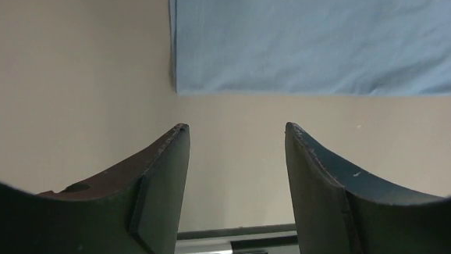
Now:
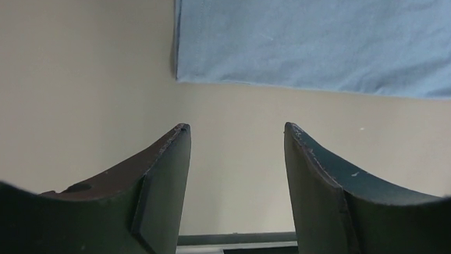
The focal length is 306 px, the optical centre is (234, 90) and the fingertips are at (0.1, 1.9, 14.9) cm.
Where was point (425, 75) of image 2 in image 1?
[419, 74]
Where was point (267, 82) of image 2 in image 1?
[263, 89]
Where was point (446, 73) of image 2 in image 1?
[440, 71]
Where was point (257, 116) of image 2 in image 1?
[256, 120]
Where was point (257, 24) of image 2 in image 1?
[251, 37]
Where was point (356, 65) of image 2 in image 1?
[351, 68]
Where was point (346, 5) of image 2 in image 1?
[338, 12]
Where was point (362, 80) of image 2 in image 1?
[356, 83]
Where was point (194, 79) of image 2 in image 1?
[193, 91]
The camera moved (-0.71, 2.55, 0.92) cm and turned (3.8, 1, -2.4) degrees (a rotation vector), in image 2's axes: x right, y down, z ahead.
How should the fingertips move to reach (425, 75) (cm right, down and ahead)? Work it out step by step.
Same point in image 1: (419, 74)
Lens distortion: small
Without the rotation = (419, 74) rotated by (-3.8, -1, 2.4) degrees = (412, 102)
Parallax in y = 102 - 75 = 27 px
Pixels from centre = 102 - 90 = 12 px
Depth = (focal length · move down - pixels from centre · move ahead) / parallax = (306 · 2.55 - 12 · 0.92) / 27 = (780.3 - 11.04) / 27 = 769.26 / 27 = 28.5 cm
Right of the camera ≈ 18.1 cm
Down from the camera ≈ -1.4 cm
From the fingertips = (right, down, depth) - fingertips = (18.1, -1.4, 28.5) - (0.1, 1.9, 14.9) = (18.0, -3.3, 13.6) cm
Between the fingers? no
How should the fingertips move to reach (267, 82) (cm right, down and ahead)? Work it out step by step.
Same point in image 1: (263, 89)
Lens distortion: small
Without the rotation = (263, 89) rotated by (-3.8, -1, 2.4) degrees = (257, 110)
Parallax in y = 110 - 82 = 28 px
Pixels from centre = 110 - 90 = 20 px
Depth = (focal length · move down - pixels from centre · move ahead) / parallax = (306 · 2.55 - 20 · 0.92) / 28 = (780.3 - 18.4) / 28 = 761.9 / 28 = 27.2 cm
Right of the camera = (x - centre x) · depth / focal length = (267 - 234) · 27.2 / 306 = 2.9 cm
Down from the camera = (y - centre y) · depth / focal length = (82 - 90) · 27.2 / 306 = -0.7 cm
From the fingertips = (right, down, depth) - fingertips = (2.9, -0.7, 27.2) - (0.1, 1.9, 14.9) = (2.8, -2.6, 12.3) cm
Between the fingers? no
